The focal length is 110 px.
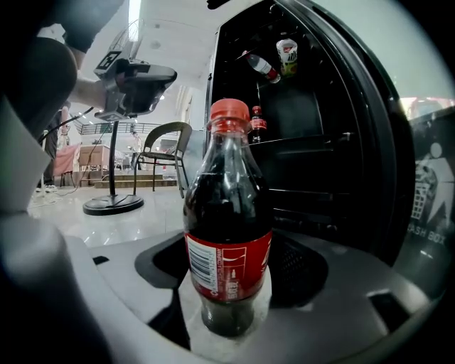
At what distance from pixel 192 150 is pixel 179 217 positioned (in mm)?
1103

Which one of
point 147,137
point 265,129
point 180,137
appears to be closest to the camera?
point 265,129

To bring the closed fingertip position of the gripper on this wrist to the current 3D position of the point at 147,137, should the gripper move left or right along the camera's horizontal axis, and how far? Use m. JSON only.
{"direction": "left", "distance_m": 0.657}

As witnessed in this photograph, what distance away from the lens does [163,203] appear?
685 millimetres

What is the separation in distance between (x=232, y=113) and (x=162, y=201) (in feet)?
2.95

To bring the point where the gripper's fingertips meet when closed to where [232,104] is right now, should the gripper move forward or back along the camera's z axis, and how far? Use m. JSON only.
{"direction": "back", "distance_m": 0.040}

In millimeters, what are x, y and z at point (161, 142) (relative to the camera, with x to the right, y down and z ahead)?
(-1900, -1051, 2640)

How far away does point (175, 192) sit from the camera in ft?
3.87

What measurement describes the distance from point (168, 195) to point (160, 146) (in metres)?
2.36

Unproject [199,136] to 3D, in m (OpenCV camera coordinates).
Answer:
(-0.422, -0.601, 1.435)

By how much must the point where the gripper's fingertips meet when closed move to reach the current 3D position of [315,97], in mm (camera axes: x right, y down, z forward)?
(371, -396, 203)

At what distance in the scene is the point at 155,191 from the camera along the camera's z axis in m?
1.15

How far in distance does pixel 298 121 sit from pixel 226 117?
0.48 meters

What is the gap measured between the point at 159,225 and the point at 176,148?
74.9 cm

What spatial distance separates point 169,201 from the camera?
752 mm

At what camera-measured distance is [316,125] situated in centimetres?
33.1

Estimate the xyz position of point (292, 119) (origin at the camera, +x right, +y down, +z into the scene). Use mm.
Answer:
(276, -261, 396)

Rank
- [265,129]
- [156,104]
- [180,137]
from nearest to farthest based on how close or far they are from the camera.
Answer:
[156,104] < [265,129] < [180,137]

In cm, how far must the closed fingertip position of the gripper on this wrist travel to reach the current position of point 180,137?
101.1

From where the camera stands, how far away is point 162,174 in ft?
6.07

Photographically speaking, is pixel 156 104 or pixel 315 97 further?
pixel 315 97

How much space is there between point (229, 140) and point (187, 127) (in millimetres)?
1061

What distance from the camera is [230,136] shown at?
0.224 feet

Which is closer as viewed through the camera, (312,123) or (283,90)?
(312,123)

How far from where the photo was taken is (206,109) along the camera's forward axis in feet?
1.01

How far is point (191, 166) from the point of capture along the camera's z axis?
137.8cm

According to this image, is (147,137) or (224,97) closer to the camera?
(224,97)
